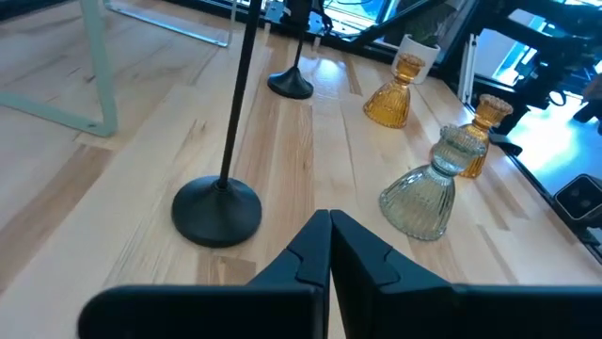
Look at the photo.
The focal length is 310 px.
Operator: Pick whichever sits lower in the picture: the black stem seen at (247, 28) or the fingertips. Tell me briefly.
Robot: In the picture, the fingertips appear lower than the black stem seen at (247, 28).
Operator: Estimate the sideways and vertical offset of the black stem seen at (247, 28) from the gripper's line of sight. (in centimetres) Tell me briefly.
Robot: The move is 4.0 cm left and 7.3 cm up.
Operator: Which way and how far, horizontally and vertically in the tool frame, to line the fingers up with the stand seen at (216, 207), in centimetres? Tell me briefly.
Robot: Go 7.6 cm left and 4.9 cm down.
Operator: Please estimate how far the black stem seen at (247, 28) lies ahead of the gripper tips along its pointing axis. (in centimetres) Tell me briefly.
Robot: 8.5 cm more.
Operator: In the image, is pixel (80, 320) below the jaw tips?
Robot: Yes.
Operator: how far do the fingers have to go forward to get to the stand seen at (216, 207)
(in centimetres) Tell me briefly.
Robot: 11.2 cm ahead.
